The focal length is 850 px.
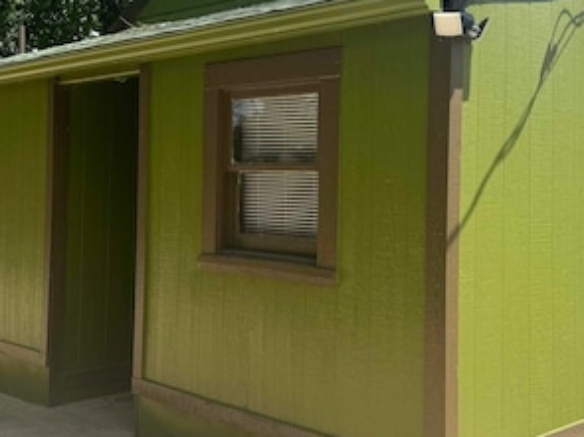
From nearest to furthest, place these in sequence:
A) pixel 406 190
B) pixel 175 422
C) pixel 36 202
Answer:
pixel 406 190 → pixel 175 422 → pixel 36 202

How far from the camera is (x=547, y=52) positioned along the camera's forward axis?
4196 millimetres

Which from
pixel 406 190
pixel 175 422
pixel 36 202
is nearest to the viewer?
pixel 406 190

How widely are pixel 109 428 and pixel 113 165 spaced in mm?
2081

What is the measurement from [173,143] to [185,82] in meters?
0.39

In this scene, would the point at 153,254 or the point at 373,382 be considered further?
the point at 153,254

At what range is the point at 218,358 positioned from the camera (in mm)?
4943

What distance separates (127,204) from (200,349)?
224cm

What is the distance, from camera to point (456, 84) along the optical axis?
372 centimetres

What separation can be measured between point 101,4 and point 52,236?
43.9 feet

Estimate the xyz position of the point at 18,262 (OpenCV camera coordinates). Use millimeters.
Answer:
(-2179, 342, 6850)

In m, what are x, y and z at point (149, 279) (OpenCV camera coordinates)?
(-0.91, 0.39, 5.46)

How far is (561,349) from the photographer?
435 cm

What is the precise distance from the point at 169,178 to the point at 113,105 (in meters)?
1.78

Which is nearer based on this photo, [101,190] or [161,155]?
[161,155]

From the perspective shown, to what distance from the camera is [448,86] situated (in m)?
3.70

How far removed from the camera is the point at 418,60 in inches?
151

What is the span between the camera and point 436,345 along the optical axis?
3.76 metres

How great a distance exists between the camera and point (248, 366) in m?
4.74

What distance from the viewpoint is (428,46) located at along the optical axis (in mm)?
3786

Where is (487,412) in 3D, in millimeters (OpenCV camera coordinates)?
(904, 890, 3952)

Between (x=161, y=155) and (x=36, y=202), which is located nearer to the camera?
(x=161, y=155)

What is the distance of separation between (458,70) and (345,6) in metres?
0.59
